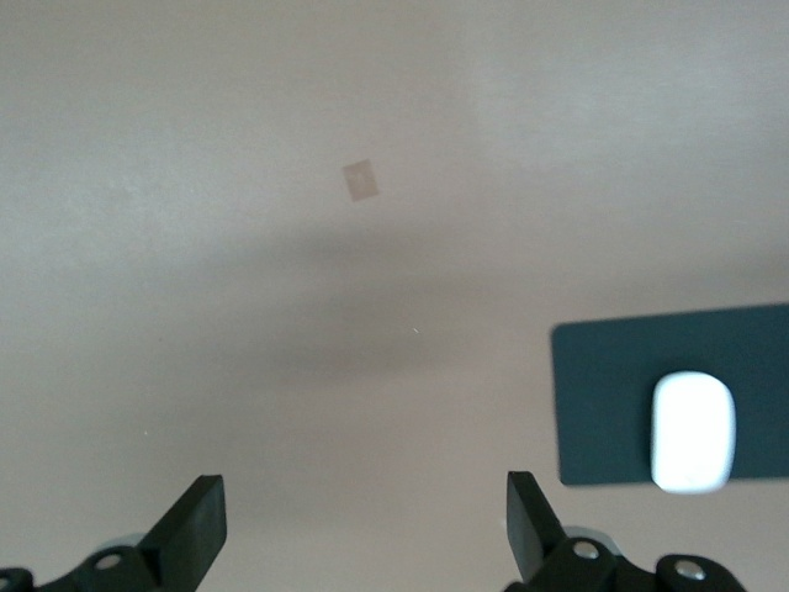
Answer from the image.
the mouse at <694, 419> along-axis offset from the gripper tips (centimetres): 22.9
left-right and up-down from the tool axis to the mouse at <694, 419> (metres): 0.258 right / 0.057 down
